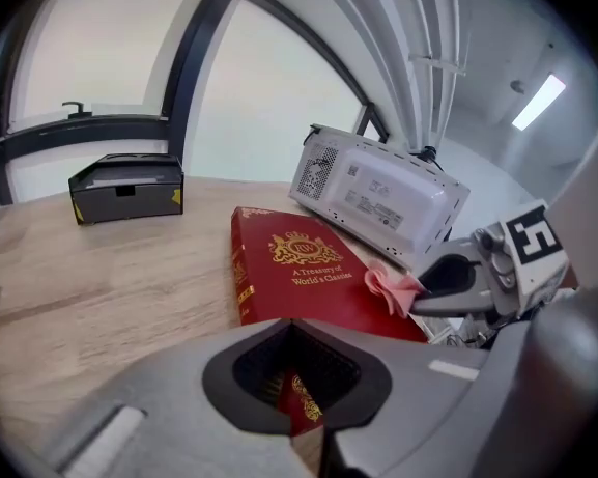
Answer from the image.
1. How do the spot at (245, 161) and the red cover @ (306, 275) compare, which is closer to the camera? Tell me briefly.
The red cover @ (306, 275).
2. Given the spot at (338, 339) and the cloth @ (395, 286), return the one closer to the camera. Answer in a sentence.
The spot at (338, 339) is in front.
3. Find the depth of the spot at (241, 153). Answer in a sentence.
The camera is 893 mm from the spot at (241, 153).
4. Please give distance of the cloth @ (395, 286) from the red cover @ (306, 275). Tell me briefly.
Approximately 102 mm.
5. Along the viewing direction, how far away is the spot at (258, 146)? Tell me briefly.
Estimated at 948 mm.
6. Depth reading at the spot at (227, 137)? Tell me briefly.
Roughly 767 mm.
7. Which is the more distant of the spot at (334, 129) and the spot at (383, 187)? Answer in a sentence.
The farther one is the spot at (334, 129).
